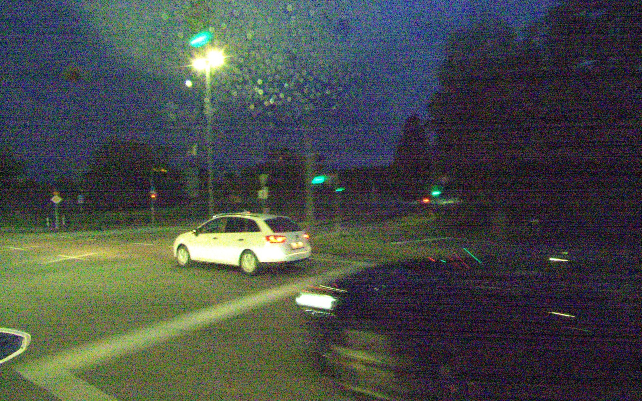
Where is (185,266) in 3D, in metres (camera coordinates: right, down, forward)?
(-3.69, 1.55, 8.91)

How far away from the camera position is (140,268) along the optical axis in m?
8.78

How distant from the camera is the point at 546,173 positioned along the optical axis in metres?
18.6

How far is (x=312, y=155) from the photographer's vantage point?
1227 cm

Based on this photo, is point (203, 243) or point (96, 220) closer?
point (203, 243)

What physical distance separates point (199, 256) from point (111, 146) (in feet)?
144

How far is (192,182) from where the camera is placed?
36913 millimetres

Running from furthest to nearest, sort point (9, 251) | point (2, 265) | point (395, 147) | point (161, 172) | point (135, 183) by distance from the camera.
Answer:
point (161, 172) → point (135, 183) → point (395, 147) → point (9, 251) → point (2, 265)

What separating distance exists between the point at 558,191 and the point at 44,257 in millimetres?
22308

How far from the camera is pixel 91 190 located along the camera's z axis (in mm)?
46745

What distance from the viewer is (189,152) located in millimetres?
29333

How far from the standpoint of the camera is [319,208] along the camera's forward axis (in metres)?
58.0

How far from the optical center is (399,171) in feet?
108

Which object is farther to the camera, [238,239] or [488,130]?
[488,130]

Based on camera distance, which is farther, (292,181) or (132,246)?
(292,181)

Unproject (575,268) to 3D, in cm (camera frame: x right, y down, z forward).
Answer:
(236, 55, 305)

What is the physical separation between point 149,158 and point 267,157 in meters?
22.6

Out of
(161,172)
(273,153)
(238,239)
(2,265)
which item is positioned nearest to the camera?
(238,239)

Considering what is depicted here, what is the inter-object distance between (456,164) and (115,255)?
2052cm

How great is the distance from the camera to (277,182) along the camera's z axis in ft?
182

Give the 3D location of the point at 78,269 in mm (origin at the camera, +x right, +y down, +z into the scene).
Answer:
(-6455, 1606, 8719)

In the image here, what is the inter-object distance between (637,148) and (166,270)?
64.8ft

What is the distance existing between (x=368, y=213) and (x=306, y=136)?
3389cm
